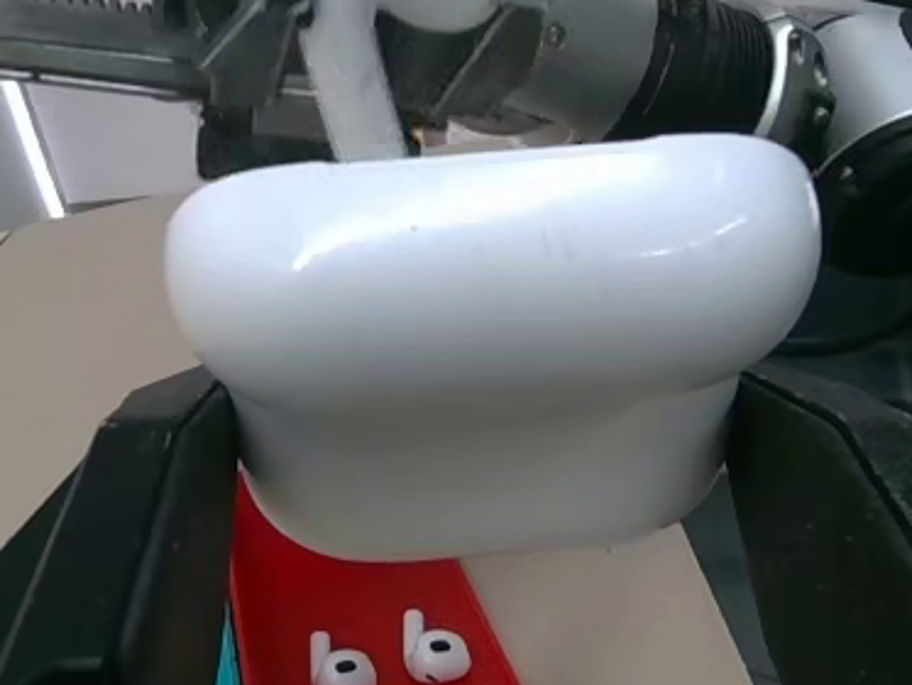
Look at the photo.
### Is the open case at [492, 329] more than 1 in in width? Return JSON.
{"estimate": true}

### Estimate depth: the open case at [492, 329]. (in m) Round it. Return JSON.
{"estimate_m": 0.08}

